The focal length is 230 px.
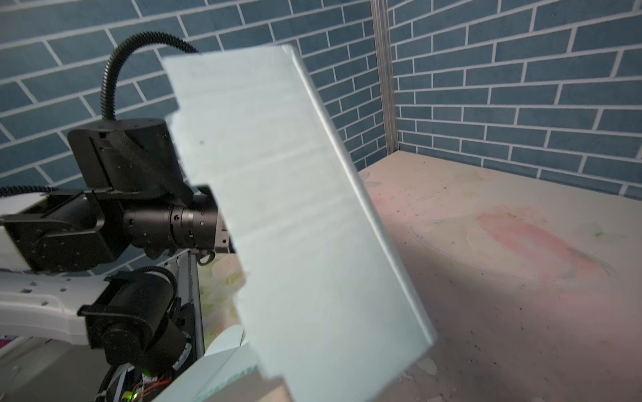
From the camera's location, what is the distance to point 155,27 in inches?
17.93

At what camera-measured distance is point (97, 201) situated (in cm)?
20.9

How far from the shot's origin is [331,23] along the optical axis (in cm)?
62.6

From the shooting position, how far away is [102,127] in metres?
0.192

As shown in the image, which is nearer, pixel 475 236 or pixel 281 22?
pixel 475 236

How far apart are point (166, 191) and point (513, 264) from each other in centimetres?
47.7

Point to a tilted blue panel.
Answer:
(305,226)

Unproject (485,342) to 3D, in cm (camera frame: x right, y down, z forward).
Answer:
(19.4, 15.1, 27.7)

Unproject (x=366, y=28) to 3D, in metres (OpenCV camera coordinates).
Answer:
(0.120, -0.510, 0.680)

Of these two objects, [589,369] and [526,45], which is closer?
[589,369]

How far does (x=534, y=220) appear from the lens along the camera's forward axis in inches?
16.07

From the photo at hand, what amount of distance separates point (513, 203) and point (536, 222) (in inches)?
2.50

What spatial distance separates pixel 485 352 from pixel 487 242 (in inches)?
7.49

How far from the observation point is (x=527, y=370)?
24.6 cm

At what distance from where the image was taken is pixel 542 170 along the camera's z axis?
0.512 m

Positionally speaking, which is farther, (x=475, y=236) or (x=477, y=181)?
(x=477, y=181)

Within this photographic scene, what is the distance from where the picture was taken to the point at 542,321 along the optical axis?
0.917ft

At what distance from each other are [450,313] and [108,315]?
0.427 m
